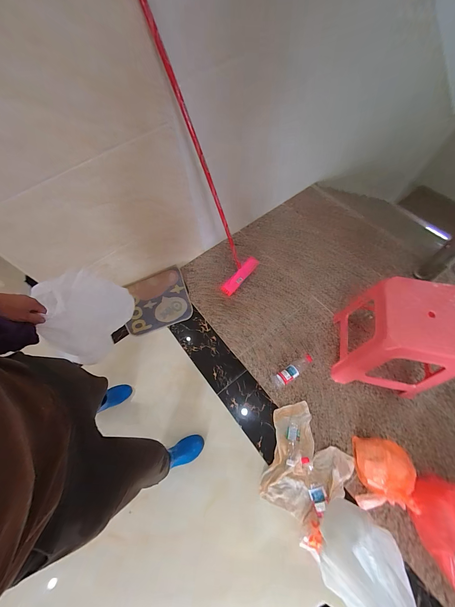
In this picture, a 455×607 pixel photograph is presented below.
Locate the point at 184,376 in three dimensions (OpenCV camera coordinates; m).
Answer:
(-0.221, 0.376, 1.242)

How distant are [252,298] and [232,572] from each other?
3.881ft

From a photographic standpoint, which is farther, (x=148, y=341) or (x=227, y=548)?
(x=148, y=341)

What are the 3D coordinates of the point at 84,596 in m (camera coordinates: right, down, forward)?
(-0.524, 1.073, 0.880)

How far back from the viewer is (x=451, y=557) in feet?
2.51

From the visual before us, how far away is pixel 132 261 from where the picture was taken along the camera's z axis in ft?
4.15

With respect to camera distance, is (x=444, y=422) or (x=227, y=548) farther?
(x=444, y=422)

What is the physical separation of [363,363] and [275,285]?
63.0 centimetres

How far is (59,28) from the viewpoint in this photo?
587mm

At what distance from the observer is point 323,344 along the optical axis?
4.182ft

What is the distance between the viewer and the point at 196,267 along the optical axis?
1.54m

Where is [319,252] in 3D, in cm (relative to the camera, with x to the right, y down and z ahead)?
(59.1, -32.9, 153.9)

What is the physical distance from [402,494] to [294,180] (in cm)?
164.5

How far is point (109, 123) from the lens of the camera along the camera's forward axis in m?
0.83

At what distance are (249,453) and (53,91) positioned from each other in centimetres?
146.1

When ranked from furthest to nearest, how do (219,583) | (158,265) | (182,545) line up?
(158,265) → (182,545) → (219,583)

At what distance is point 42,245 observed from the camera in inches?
37.19

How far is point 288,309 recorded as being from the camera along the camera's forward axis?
1.37 meters

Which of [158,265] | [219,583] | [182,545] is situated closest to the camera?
[219,583]

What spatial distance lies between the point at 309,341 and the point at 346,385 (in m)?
0.27

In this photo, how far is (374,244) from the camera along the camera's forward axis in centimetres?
156.9

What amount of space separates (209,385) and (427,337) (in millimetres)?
908

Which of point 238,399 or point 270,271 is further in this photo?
point 270,271
